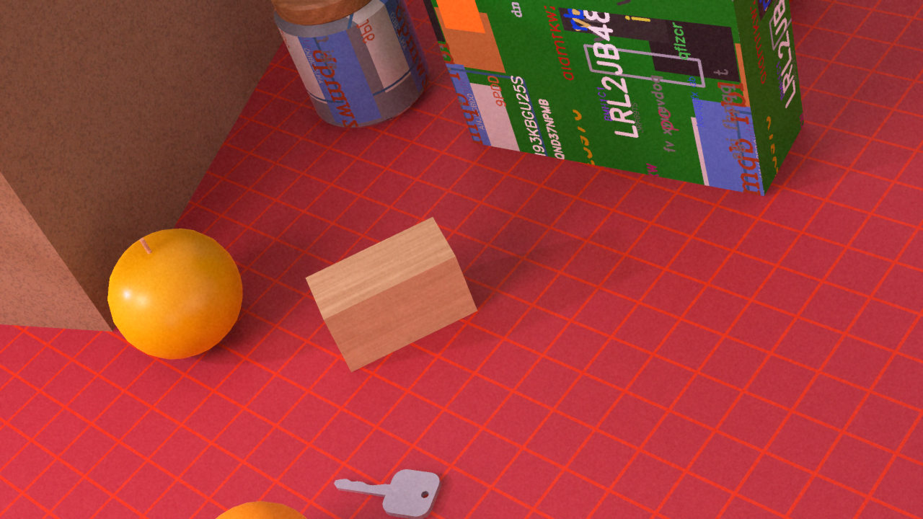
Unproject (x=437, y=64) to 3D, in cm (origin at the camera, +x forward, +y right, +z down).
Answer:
(89.5, -1.6, -13.2)

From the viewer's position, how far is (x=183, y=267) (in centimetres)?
72.0

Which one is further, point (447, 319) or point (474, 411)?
point (447, 319)

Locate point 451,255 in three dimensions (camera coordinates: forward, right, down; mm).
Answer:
(697, -5, -2)

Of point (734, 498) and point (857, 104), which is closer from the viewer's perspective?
point (734, 498)

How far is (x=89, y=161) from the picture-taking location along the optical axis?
772mm

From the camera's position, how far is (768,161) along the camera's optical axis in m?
0.719

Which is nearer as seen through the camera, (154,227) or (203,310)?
(203,310)

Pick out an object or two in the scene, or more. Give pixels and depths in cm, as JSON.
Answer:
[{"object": "key", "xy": [401, 493], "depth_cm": 65.0}]

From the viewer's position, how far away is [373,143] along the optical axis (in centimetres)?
85.4

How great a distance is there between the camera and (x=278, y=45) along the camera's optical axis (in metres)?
0.962

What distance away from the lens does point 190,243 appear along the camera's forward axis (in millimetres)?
732

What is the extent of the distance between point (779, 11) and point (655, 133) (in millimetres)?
95

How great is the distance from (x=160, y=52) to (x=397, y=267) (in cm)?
24.4

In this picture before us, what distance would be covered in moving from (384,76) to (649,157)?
188 millimetres

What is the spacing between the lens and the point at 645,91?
712mm

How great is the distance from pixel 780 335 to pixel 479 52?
239 mm

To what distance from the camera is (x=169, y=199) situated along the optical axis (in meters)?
0.846
